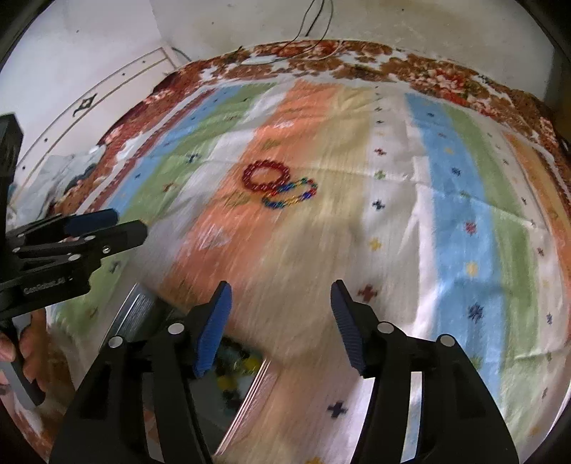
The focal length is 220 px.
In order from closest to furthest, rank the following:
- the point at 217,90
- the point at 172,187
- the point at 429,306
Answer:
the point at 429,306, the point at 172,187, the point at 217,90

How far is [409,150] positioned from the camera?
0.307 meters

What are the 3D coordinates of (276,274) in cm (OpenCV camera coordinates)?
(-0.9, 4.3, 22.9)

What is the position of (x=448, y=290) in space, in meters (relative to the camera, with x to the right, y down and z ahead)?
(0.180, 0.063, 0.187)

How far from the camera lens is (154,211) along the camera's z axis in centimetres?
31.2

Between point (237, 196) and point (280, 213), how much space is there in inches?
2.87

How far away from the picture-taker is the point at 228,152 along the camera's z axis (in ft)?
1.220

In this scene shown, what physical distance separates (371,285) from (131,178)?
50.3 cm

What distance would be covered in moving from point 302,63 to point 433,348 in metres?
0.881

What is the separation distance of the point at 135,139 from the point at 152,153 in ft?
0.634

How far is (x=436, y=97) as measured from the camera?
43.6 cm

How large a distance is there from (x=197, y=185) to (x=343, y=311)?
1.017ft

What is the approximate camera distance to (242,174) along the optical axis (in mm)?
331

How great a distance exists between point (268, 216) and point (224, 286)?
0.561 feet

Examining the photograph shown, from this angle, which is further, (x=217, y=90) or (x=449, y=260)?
(x=217, y=90)

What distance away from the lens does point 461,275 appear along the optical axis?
192mm

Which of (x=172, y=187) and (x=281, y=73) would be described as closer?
(x=172, y=187)

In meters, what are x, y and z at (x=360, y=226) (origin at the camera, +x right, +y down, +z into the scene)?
(0.090, -0.009, 0.247)

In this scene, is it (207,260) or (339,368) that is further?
(207,260)

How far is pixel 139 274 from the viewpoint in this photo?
0.245 metres

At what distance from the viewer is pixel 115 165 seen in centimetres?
46.2

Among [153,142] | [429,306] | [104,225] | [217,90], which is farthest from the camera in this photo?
[217,90]

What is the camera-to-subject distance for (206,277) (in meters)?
0.240
